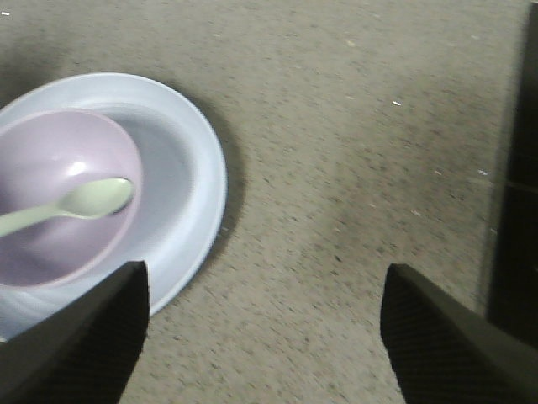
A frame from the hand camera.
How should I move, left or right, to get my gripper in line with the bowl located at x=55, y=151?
left
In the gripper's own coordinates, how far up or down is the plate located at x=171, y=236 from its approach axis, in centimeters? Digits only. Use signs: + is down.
8.3
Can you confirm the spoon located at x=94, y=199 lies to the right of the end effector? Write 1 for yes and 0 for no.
0
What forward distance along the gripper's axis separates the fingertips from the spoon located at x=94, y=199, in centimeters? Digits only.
19.8
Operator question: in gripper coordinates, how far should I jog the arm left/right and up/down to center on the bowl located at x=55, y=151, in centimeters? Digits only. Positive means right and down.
(-17.2, 2.5)
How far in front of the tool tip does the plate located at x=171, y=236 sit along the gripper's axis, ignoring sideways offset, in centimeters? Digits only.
19.1
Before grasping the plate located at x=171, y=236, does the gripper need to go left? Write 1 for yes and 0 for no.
1
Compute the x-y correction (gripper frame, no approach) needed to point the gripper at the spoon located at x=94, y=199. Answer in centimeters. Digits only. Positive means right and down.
(-13.5, 5.5)
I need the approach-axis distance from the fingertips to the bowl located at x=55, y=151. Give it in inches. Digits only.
8.9
